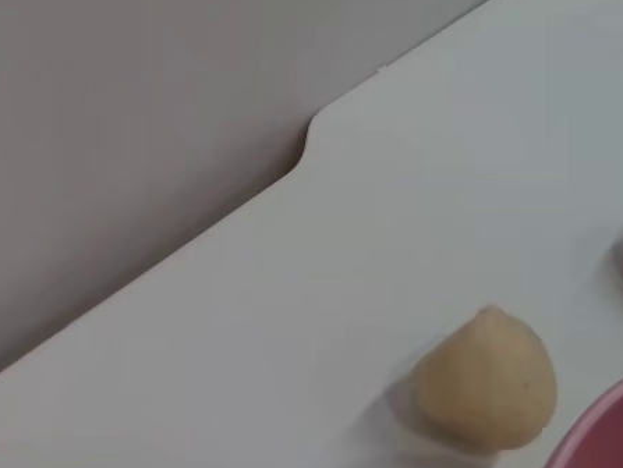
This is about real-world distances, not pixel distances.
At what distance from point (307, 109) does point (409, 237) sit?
105 mm

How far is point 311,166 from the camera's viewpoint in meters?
0.477

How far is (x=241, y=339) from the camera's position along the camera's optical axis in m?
0.388

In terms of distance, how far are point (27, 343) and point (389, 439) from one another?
175mm

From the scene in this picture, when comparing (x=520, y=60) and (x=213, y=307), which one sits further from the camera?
(x=520, y=60)

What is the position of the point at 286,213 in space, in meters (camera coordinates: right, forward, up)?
(-0.013, 0.449, 0.011)

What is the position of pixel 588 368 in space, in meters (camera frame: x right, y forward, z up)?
(0.130, 0.406, -0.063)

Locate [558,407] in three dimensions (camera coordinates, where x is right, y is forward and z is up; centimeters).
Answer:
(11.1, 38.8, -7.8)

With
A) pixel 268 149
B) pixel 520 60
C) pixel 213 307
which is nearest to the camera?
pixel 213 307

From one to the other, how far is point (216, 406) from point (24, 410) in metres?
0.079

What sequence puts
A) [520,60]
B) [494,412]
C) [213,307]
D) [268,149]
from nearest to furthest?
[494,412] < [213,307] < [268,149] < [520,60]

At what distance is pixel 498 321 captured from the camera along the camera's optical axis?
0.349 meters

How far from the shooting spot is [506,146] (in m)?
0.515

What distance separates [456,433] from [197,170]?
184 millimetres

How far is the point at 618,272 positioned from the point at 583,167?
0.082 m

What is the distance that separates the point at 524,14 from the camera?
2.055ft

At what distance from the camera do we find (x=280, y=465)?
34.7cm

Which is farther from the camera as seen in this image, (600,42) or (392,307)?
(600,42)

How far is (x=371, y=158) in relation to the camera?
0.490 m

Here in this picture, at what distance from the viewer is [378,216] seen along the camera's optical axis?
457 millimetres

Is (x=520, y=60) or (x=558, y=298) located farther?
(x=520, y=60)

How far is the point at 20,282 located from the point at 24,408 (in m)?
0.057

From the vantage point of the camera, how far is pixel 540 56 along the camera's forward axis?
0.590 meters
